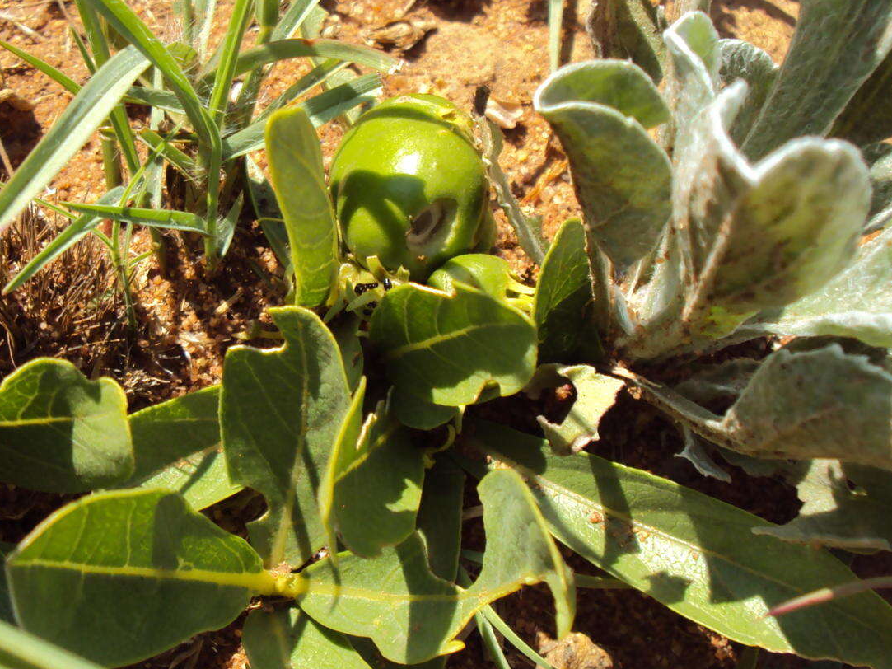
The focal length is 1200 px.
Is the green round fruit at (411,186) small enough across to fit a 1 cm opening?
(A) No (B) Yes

A

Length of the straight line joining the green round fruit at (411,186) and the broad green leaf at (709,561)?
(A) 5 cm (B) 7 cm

B

